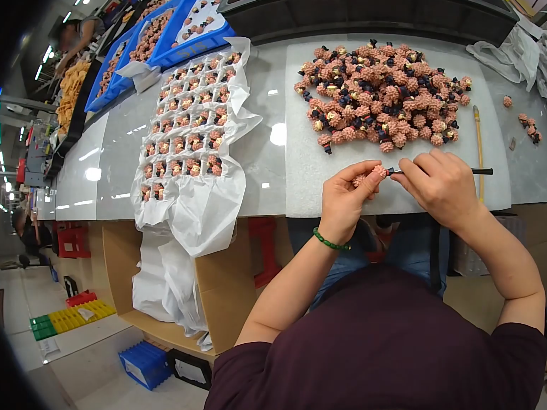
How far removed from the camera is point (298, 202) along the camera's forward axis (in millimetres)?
333

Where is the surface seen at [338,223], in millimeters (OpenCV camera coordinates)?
(78, 23, 255)

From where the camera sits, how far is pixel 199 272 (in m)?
0.45

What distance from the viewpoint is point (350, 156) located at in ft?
1.01

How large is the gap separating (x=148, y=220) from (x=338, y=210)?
0.36 meters

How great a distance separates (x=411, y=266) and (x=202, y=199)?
0.45 m

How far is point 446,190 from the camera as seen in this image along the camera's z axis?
0.17 m

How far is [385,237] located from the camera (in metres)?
0.83

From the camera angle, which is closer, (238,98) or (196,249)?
(238,98)

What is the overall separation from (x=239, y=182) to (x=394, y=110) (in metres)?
0.26

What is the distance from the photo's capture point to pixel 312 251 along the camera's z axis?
0.905 feet

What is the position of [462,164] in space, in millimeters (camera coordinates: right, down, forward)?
(198, -45, 165)

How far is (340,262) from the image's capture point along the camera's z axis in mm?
469

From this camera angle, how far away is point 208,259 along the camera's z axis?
0.48 metres

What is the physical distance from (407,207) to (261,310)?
0.27 meters

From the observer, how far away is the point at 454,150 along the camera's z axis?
0.25 m

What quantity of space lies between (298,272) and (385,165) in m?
0.20

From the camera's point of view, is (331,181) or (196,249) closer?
(331,181)

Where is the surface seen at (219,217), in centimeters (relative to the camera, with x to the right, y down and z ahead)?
(-8.8, 2.0, 34.8)

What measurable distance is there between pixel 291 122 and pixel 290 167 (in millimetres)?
77

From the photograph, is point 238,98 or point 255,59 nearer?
point 238,98
